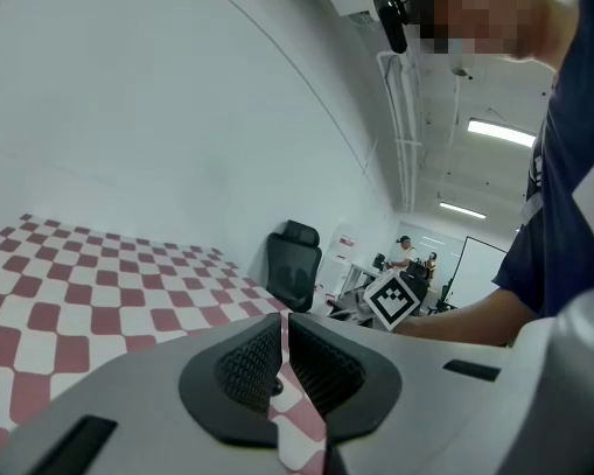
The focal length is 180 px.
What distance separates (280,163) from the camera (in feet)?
3.835

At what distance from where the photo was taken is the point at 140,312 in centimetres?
31.1

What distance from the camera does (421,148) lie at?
3.216 m

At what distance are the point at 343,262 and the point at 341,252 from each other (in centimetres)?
12.8

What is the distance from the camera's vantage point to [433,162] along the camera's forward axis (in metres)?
3.440

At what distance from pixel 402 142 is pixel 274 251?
232.5cm

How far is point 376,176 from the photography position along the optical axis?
279.0 centimetres

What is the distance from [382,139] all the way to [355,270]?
7.668 feet

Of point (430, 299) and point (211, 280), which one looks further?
point (430, 299)

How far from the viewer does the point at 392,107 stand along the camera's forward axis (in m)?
1.600

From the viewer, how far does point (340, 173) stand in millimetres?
1837

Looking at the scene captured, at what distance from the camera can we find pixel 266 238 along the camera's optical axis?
131.2 centimetres

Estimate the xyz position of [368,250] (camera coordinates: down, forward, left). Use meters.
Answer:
(0.302, 3.877, -1.609)

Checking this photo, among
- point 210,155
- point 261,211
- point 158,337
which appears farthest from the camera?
point 261,211

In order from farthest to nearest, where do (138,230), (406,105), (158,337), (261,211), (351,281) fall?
(351,281) > (406,105) > (261,211) > (138,230) > (158,337)

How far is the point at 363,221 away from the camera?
2.946 metres

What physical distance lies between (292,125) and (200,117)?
66.7cm

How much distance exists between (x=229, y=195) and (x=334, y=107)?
4.269ft

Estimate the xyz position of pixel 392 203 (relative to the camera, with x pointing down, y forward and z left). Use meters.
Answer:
(-0.891, 4.480, -2.624)

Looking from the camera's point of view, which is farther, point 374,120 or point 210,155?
point 374,120

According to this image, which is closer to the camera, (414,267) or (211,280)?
(211,280)

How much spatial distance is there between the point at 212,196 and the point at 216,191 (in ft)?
0.107

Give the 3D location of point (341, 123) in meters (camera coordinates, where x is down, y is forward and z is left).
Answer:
(-1.148, 1.557, -0.466)
